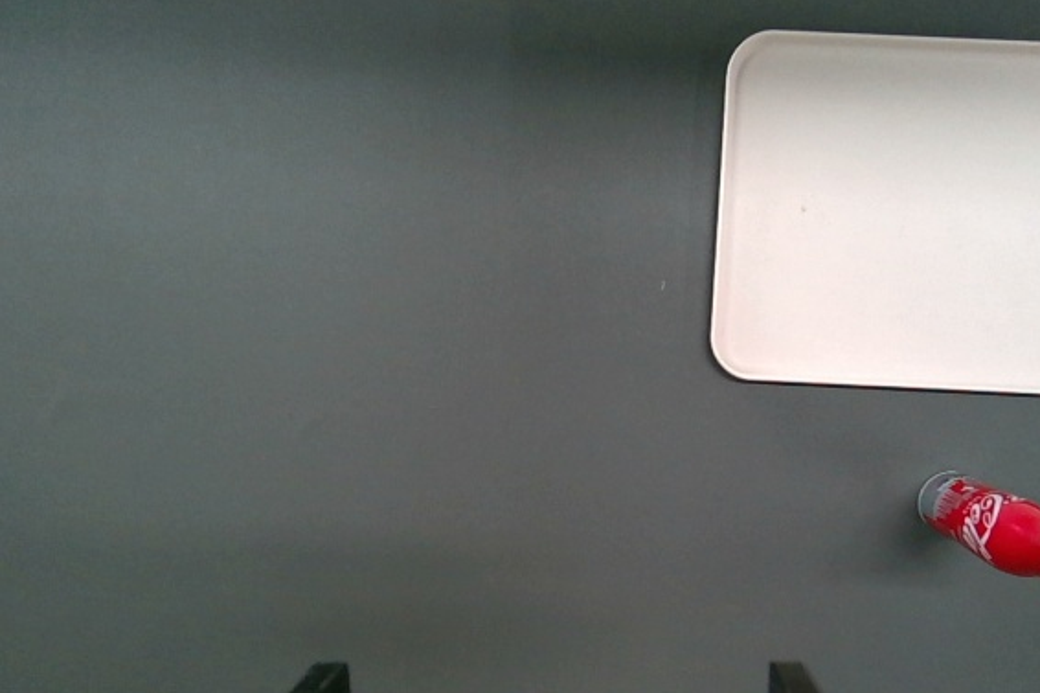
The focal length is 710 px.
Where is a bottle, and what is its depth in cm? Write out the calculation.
Location: (1002, 526)
Endpoints: (1001, 568), (1034, 502)
Size in the image = √((1034 − 1001)² + (568 − 502)²) = 74 px
Actual size ≈ 5.0 cm
Depth = focal length × actual size / size in the image = 710 × 5.0 / 74 = 48.0 cm
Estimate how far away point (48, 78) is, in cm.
55.3
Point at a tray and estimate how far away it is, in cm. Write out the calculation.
Location: (945, 208)
Endpoints: (941, 388), (956, 39)
Size in the image = √((956 − 941)² + (388 − 39)²) = 349 px
Actual size ≈ 26.9 cm
Depth = focal length × actual size / size in the image = 710 × 26.9 / 349 = 54.7 cm
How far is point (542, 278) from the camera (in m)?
0.57
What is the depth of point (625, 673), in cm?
60.8
